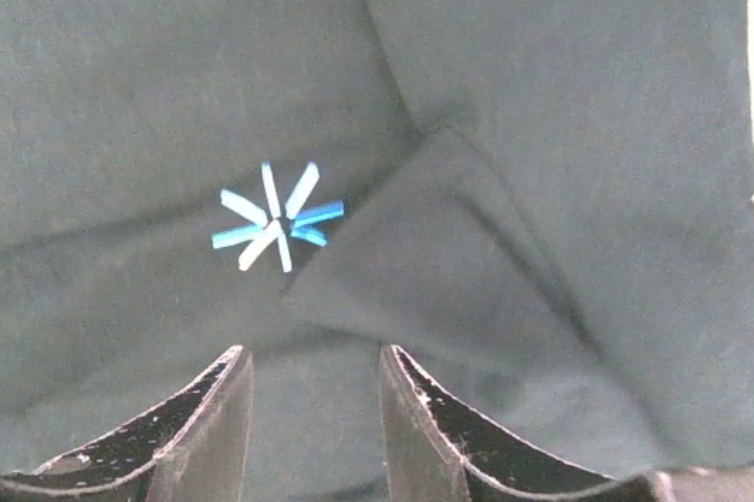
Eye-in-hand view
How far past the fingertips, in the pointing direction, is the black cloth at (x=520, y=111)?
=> 11.8 centimetres in the pointing direction.
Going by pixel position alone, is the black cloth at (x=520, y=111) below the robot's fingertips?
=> No.
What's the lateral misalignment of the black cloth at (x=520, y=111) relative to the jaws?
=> Probably 8.2 centimetres to the right.
